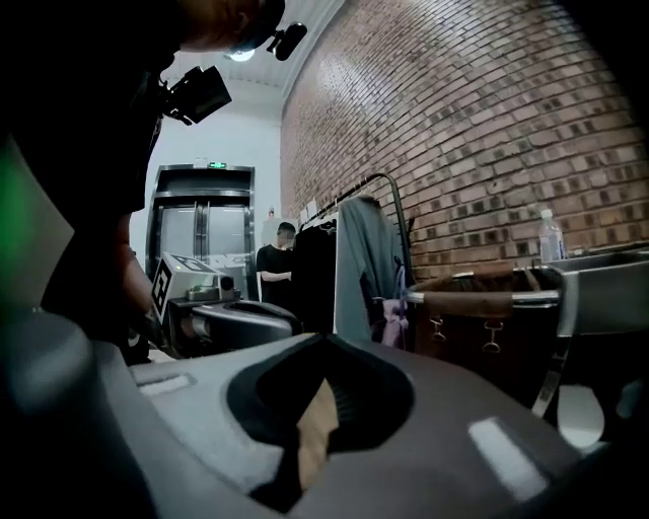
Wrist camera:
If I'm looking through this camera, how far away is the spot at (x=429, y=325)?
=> Around 27.1 cm.
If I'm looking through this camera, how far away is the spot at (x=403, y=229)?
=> Around 53.1 cm.
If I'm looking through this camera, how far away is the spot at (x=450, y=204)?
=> Around 53.6 cm.
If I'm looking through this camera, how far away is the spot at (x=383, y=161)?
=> Around 81.8 cm.
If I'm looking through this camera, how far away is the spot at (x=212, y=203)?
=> Around 249.2 cm.
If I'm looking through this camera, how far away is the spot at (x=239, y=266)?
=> Around 265.5 cm.
